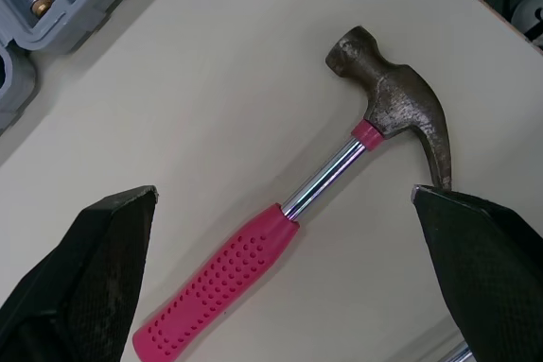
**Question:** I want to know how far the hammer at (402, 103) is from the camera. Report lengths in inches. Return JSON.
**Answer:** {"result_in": 5.8}

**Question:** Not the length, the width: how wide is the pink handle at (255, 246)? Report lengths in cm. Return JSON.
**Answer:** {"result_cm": 2.1}

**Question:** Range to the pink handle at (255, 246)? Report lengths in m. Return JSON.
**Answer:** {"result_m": 0.160}

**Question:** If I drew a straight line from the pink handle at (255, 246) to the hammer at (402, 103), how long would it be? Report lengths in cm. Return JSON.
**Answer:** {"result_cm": 8.4}

